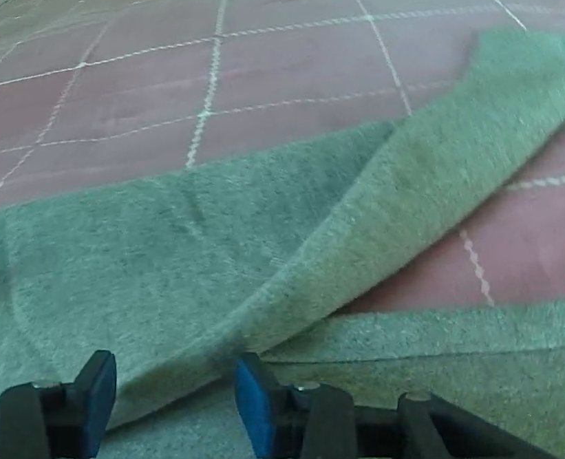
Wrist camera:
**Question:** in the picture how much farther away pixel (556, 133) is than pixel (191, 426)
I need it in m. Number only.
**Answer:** 0.147

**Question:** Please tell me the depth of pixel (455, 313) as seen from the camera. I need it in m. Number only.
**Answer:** 0.201

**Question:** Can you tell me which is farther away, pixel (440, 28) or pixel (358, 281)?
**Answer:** pixel (440, 28)

